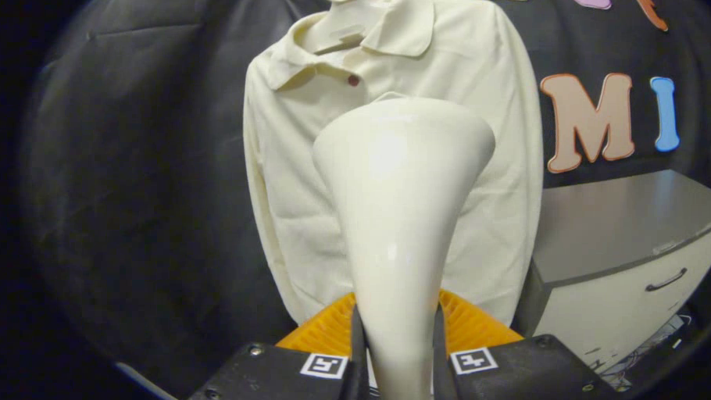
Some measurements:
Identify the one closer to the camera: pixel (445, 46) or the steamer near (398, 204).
steamer near (398, 204)
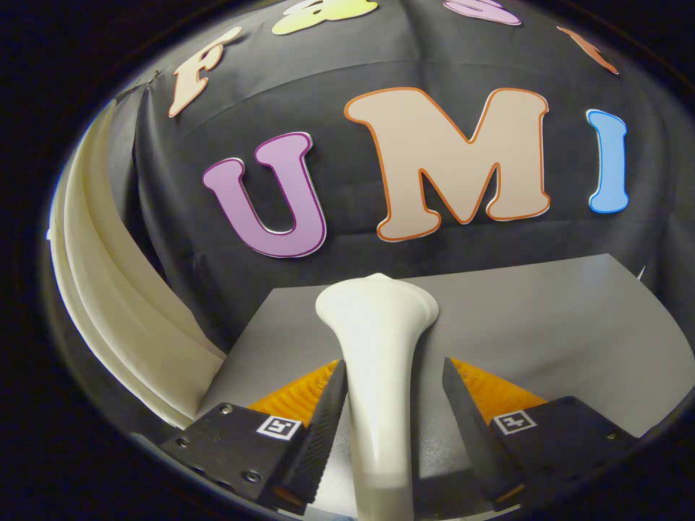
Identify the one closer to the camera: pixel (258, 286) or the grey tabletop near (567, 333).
grey tabletop near (567, 333)
